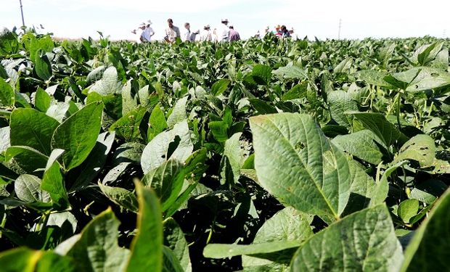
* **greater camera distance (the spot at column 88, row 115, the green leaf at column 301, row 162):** the spot at column 88, row 115
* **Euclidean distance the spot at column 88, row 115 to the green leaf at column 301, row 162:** 228 mm
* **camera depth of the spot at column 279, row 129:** 506 mm
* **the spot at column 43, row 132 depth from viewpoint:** 656 mm
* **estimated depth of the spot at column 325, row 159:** 502 mm
